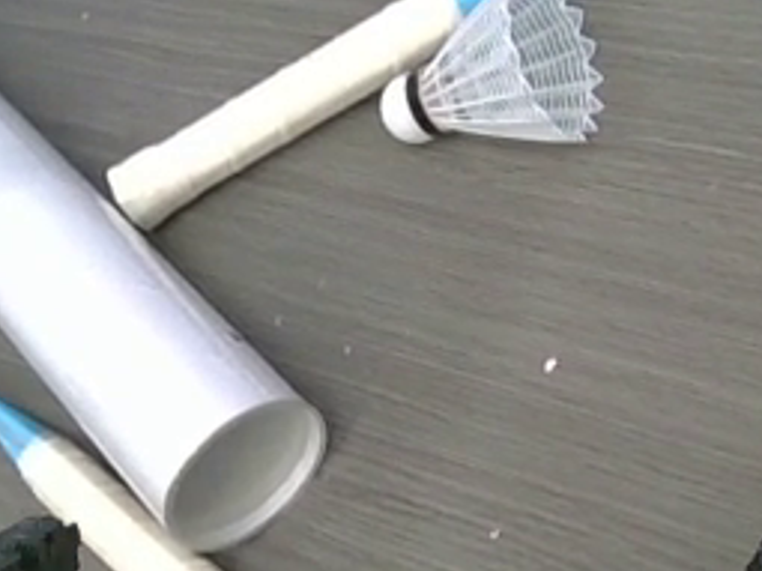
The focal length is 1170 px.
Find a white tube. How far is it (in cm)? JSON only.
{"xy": [201, 428], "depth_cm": 38.0}
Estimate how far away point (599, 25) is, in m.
0.44
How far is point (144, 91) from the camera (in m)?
0.52
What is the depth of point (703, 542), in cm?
37.2
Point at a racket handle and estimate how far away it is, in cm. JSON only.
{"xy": [168, 174], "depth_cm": 47.3}
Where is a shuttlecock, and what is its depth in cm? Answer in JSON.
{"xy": [515, 76], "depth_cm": 39.4}
